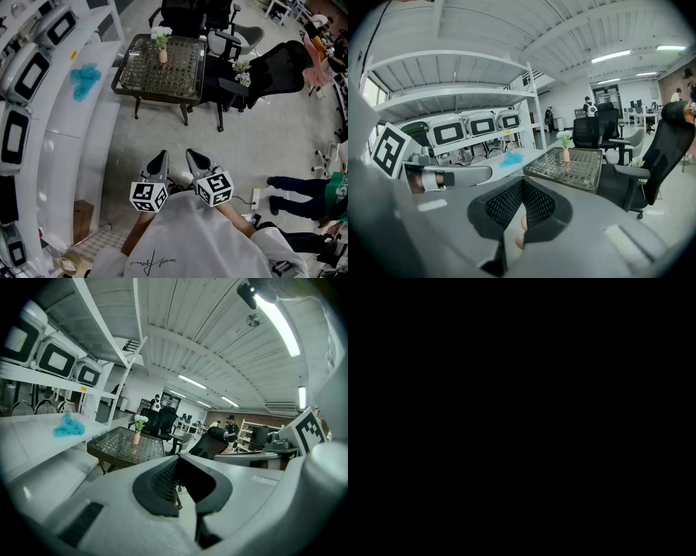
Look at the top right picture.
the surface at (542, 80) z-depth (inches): 139
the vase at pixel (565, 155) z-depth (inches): 28
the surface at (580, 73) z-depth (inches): 110
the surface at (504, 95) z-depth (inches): 37
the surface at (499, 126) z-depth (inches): 41
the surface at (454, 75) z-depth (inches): 31
